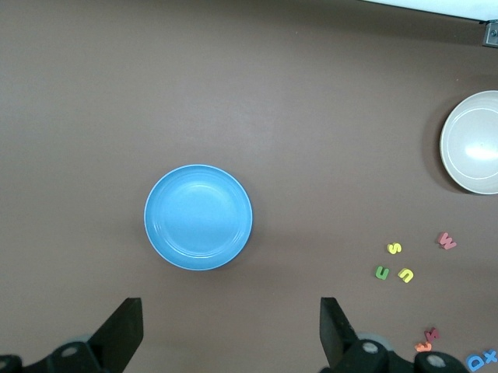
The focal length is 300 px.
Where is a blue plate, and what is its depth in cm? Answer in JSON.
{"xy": [198, 215], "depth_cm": 57.3}
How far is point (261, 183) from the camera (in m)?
0.58
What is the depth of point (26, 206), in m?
0.56
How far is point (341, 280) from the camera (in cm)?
60.0
